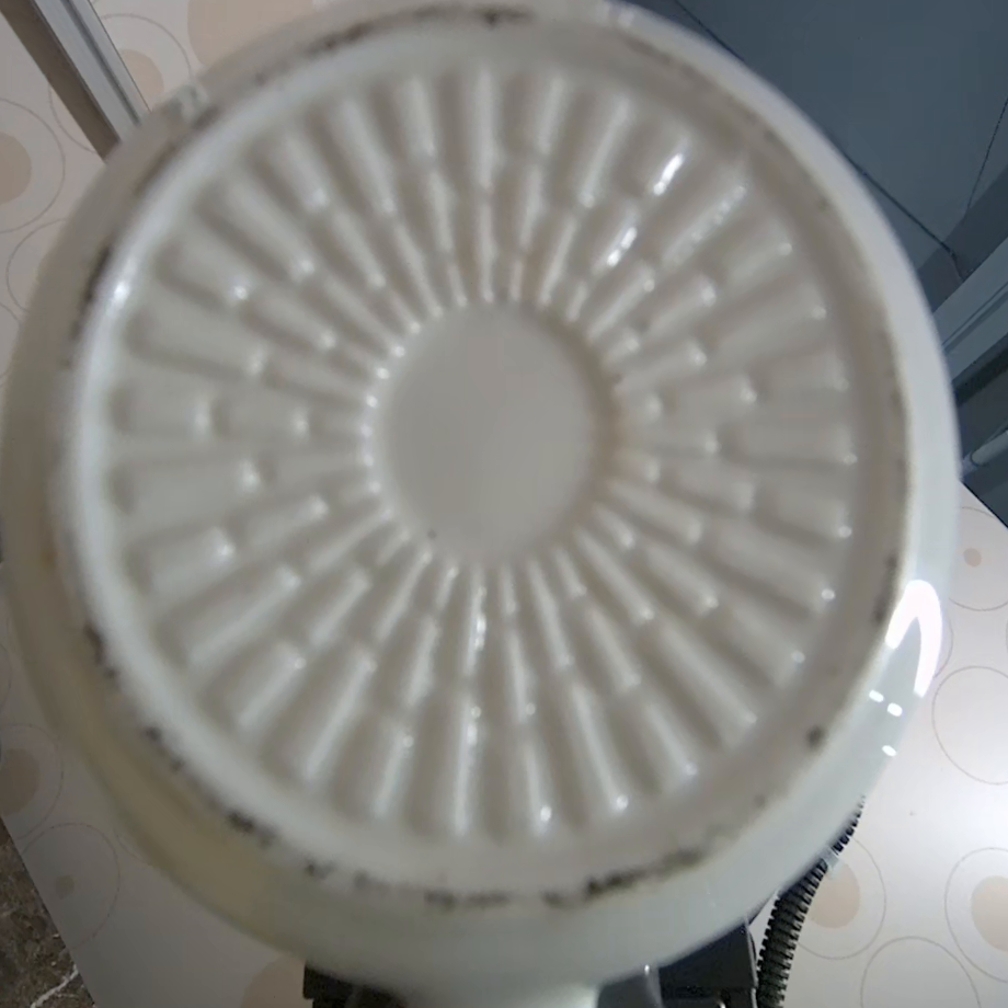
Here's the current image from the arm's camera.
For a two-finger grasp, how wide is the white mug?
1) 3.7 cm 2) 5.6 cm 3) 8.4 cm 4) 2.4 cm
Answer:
3) 8.4 cm
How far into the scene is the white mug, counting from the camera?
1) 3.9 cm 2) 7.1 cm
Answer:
2) 7.1 cm
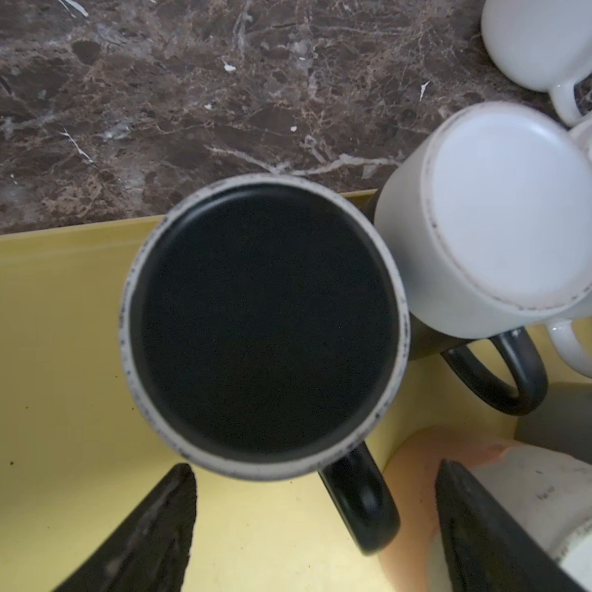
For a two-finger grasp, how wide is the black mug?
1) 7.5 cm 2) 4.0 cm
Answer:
1) 7.5 cm
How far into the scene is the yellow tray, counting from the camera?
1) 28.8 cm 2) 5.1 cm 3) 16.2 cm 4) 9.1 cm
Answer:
3) 16.2 cm
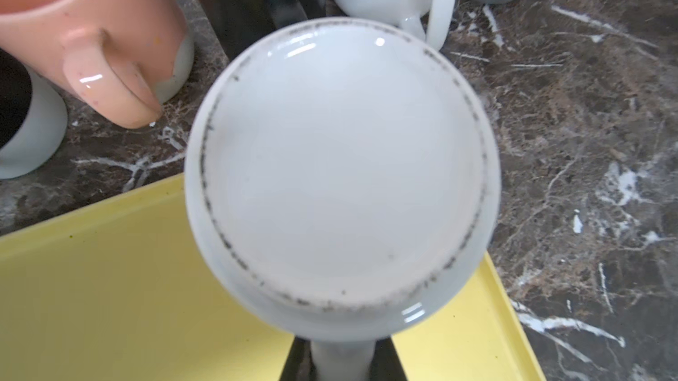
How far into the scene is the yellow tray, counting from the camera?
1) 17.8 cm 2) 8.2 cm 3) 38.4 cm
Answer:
1) 17.8 cm
